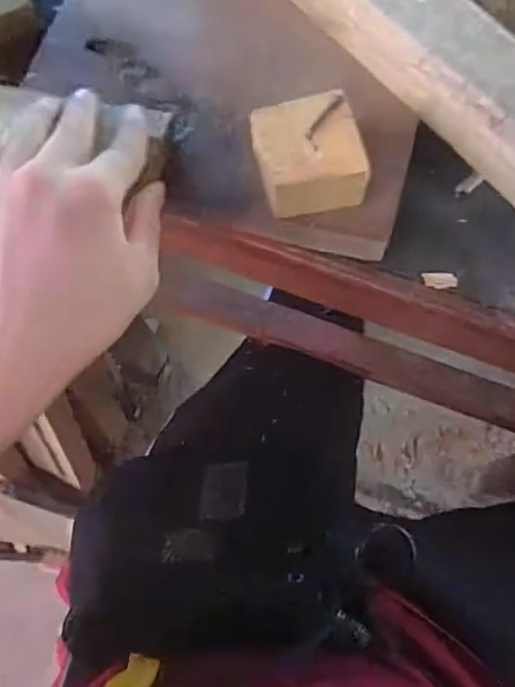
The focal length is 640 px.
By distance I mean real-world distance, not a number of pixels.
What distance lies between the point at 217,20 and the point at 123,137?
124 mm

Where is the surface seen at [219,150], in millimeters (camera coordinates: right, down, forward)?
(-22, -112, 375)

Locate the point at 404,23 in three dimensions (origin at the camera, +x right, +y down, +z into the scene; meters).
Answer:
(0.077, -0.167, 0.334)

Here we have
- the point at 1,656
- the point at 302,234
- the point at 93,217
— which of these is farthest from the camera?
the point at 1,656

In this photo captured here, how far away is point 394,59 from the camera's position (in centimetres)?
34.6

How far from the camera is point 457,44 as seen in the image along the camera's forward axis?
0.329 meters

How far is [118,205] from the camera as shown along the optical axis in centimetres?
28.8

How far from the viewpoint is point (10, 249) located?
0.267 meters

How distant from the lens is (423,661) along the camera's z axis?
15.48 inches

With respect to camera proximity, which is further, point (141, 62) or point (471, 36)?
point (141, 62)

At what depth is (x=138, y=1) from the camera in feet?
1.297

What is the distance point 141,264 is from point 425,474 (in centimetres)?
82.5

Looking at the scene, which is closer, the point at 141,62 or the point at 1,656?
the point at 141,62

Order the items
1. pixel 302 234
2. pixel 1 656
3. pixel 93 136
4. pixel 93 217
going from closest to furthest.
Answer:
pixel 93 217 < pixel 93 136 < pixel 302 234 < pixel 1 656

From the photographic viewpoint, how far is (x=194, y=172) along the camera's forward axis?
0.377 meters

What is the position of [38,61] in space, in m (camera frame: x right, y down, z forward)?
(-0.130, -0.167, 0.385)

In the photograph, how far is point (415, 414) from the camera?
1043 millimetres

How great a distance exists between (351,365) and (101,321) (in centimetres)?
32.3

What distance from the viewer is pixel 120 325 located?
301 mm

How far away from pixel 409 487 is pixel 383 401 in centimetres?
14.2

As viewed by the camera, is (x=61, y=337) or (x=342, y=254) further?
(x=342, y=254)

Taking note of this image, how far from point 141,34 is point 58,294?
20.1 cm

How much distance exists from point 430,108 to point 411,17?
47 mm
